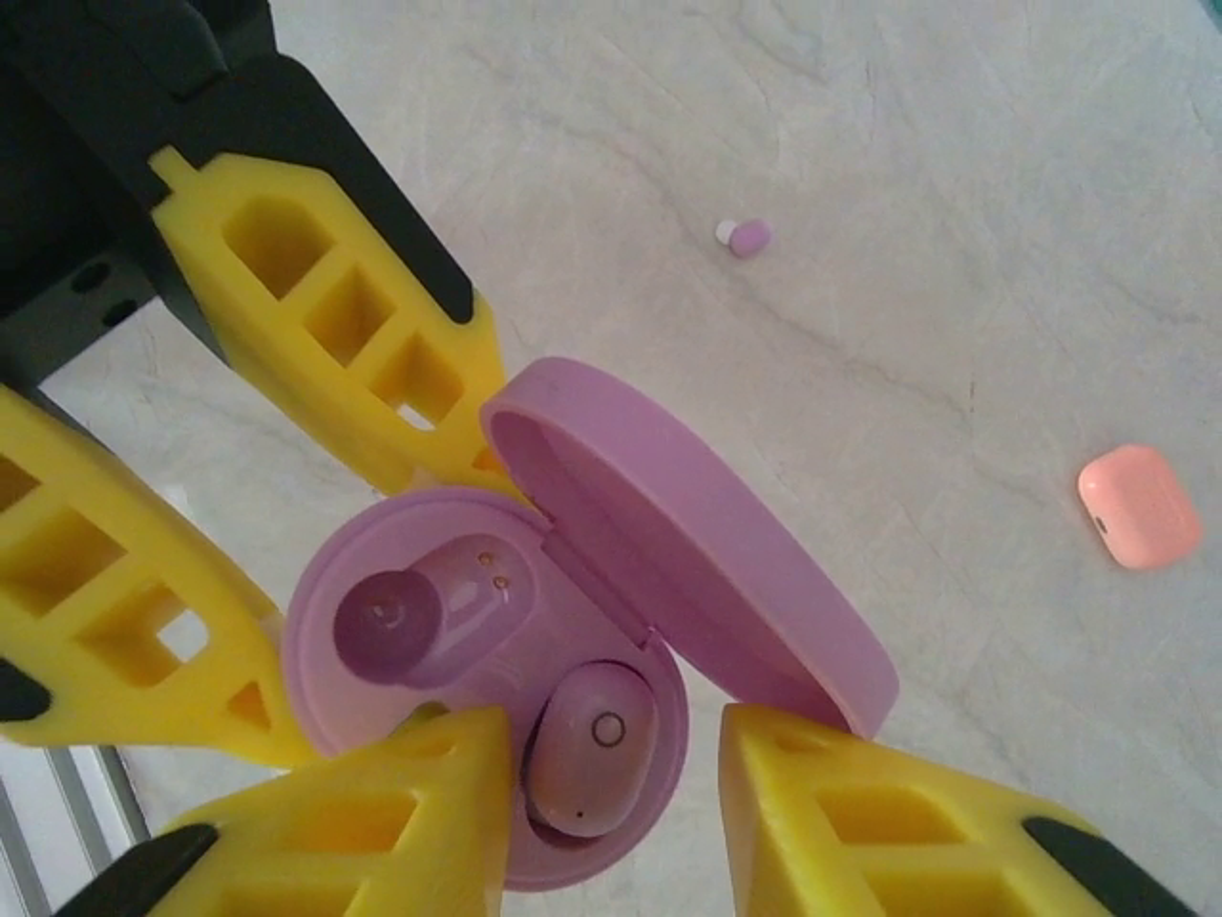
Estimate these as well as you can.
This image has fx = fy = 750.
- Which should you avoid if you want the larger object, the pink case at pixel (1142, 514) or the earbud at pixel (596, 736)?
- the earbud
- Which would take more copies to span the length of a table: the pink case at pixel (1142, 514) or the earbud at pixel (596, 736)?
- the earbud
